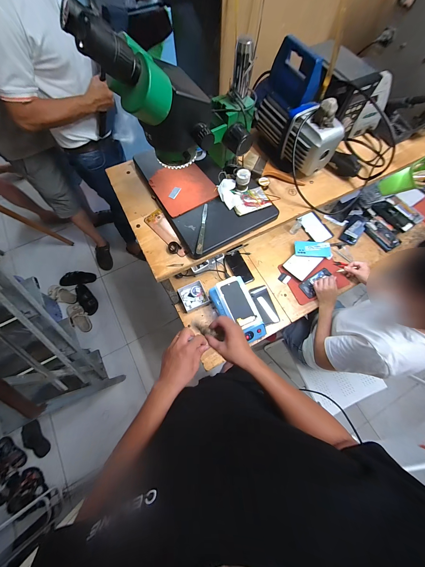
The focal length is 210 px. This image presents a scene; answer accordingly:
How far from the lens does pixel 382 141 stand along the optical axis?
584 mm

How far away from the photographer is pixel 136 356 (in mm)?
1413

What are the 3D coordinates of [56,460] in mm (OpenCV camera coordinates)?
(-883, 1003, 1173)

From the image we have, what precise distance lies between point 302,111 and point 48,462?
1.926 metres

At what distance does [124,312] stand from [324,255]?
1347 millimetres

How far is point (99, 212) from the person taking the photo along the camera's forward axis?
174.6 cm

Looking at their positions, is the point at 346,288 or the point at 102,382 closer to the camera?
the point at 346,288

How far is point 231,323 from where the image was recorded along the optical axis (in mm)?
504

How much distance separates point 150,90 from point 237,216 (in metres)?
0.298

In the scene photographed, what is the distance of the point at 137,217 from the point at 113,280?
1196 millimetres

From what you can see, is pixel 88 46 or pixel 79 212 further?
pixel 79 212

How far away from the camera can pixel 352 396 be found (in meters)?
0.955

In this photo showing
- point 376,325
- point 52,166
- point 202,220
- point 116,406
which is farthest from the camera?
point 116,406

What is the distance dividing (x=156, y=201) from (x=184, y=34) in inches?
37.81

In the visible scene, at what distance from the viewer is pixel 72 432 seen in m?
1.245

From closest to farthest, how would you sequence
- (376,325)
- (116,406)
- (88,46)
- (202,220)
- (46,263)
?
(88,46)
(202,220)
(376,325)
(116,406)
(46,263)

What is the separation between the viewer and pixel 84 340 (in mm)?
1464

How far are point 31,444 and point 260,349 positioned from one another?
4.762 feet

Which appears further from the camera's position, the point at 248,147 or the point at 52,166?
the point at 52,166

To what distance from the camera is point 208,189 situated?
545mm

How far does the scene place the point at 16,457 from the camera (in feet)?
3.753

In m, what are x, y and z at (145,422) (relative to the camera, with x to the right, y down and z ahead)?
(-0.129, 0.266, 0.397)

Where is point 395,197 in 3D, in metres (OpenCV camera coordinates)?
(0.818, -0.385, 0.922)
